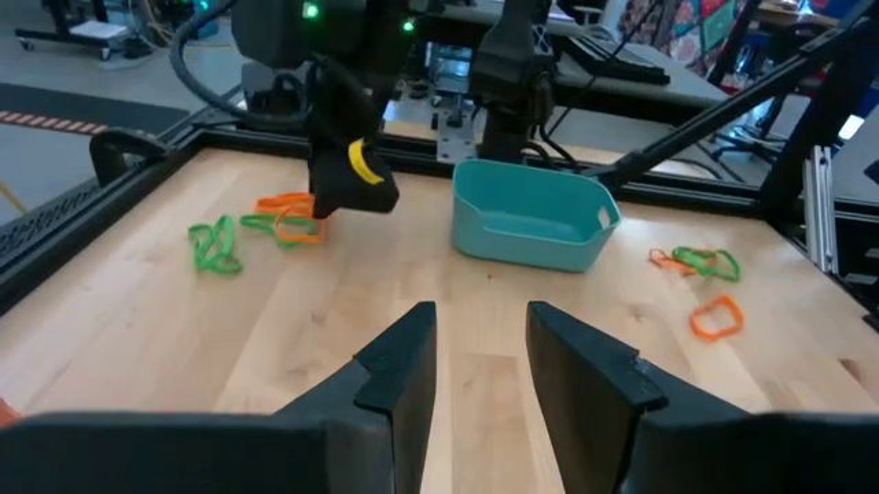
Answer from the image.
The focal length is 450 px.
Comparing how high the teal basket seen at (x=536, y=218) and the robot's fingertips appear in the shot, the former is higher.
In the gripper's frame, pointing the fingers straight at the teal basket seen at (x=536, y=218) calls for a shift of 8.8 centimetres to the right and 7.5 centimetres down.
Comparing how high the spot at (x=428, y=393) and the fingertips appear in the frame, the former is lower.
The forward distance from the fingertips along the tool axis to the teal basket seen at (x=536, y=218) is 36.3 centimetres.
